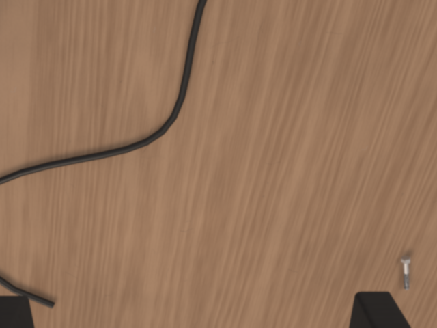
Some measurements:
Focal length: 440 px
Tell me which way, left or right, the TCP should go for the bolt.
Right
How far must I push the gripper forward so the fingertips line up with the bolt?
11.6 cm
